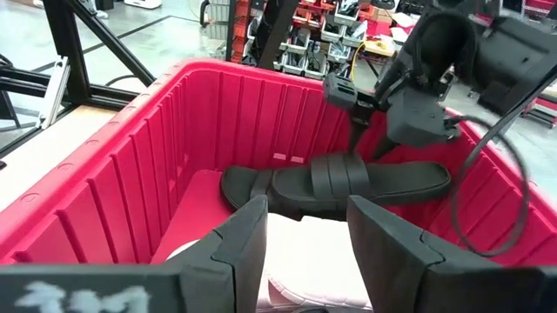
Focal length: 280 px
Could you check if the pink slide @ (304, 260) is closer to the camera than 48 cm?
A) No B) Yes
B) Yes
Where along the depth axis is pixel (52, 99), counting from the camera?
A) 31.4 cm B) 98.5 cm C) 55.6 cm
C) 55.6 cm
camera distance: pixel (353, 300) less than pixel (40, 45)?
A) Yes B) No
A) Yes
